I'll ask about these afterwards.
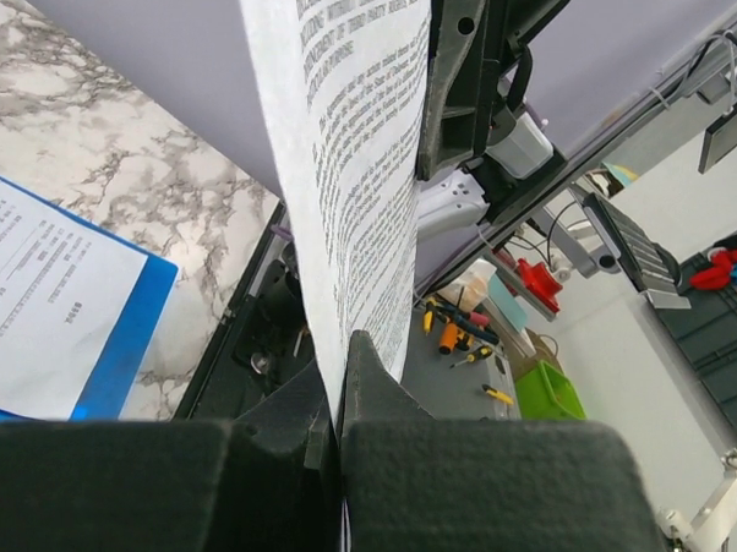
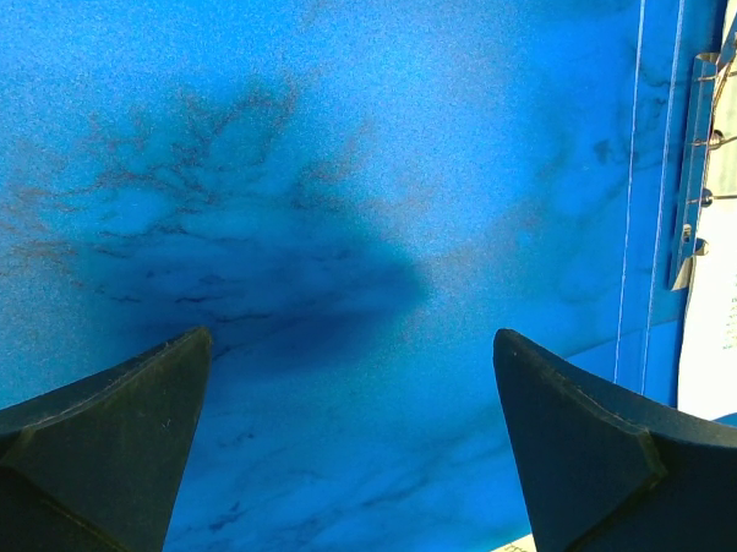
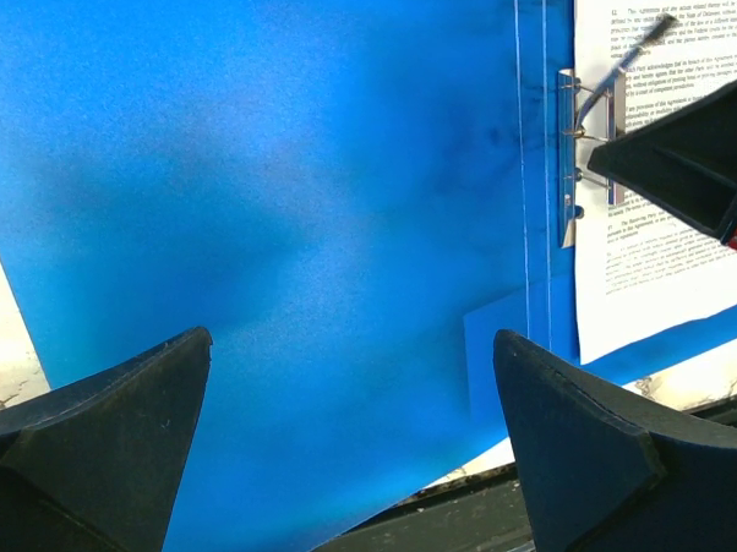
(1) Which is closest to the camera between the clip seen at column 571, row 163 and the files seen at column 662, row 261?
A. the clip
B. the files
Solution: A
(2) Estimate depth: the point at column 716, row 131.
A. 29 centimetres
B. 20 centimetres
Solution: B
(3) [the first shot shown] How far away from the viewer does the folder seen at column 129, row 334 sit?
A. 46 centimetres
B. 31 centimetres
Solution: A
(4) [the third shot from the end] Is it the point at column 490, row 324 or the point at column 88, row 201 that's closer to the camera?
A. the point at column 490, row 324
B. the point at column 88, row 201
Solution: B
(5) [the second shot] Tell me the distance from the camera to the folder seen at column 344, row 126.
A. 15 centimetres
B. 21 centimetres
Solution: A
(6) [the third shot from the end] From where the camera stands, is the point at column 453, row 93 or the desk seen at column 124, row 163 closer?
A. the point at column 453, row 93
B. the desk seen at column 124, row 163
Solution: A
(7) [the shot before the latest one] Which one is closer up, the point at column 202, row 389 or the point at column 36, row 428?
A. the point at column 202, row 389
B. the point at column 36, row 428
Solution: B
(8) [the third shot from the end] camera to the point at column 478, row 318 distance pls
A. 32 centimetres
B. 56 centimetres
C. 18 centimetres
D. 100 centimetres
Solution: D
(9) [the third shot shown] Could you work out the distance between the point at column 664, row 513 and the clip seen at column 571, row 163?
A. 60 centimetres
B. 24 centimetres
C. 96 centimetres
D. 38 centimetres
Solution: B
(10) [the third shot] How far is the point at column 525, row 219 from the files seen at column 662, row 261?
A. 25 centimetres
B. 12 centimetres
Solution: B
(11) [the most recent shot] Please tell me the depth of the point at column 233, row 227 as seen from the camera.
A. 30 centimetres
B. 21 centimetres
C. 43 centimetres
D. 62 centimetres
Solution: B
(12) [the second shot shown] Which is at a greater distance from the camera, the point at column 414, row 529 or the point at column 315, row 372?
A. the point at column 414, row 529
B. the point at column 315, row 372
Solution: A
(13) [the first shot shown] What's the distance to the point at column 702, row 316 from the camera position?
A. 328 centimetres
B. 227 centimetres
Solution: B
